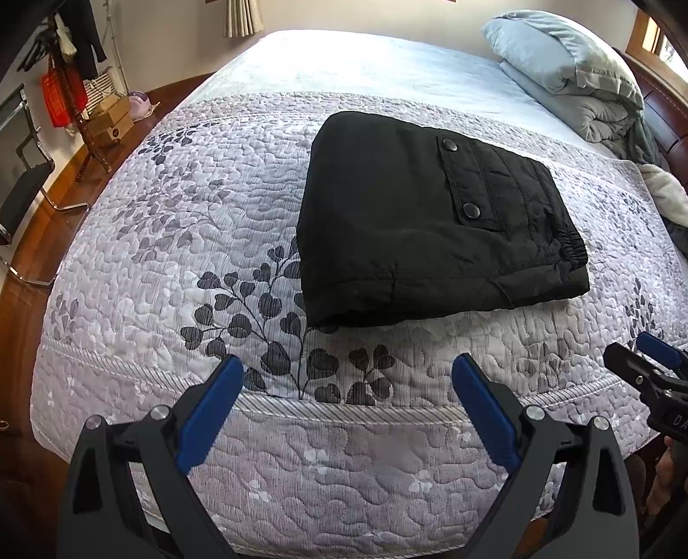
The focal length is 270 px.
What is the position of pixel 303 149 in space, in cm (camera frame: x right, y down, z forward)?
(-6.1, -19.8, 37.5)

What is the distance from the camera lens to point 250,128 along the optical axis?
41.3cm

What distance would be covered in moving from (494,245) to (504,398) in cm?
16.7

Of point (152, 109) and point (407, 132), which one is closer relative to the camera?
point (407, 132)

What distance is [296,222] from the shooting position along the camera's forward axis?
11.67 inches

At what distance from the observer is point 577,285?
0.728 feet

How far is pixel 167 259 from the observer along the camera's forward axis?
26.0 centimetres

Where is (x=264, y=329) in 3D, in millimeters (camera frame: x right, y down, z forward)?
(-71, 44, 230)

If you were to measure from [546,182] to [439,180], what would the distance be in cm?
16.3

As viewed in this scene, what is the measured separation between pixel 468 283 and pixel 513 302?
58mm

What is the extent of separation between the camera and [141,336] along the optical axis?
0.21m

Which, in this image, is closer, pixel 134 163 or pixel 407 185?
pixel 407 185

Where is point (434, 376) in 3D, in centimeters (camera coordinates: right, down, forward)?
(8.0, 8.6, 21.9)

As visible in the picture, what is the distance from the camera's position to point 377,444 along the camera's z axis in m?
0.19

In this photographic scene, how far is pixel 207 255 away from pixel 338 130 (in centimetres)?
19.2

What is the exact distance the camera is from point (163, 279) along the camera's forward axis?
0.809 ft

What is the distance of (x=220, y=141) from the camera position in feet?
1.28

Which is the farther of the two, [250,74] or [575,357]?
[250,74]

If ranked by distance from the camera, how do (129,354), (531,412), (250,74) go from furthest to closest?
1. (250,74)
2. (129,354)
3. (531,412)

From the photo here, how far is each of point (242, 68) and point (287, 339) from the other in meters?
0.91

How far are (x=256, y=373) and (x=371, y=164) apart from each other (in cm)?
20.8

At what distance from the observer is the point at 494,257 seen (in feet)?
0.67

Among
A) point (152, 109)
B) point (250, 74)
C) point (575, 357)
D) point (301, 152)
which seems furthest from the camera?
point (152, 109)
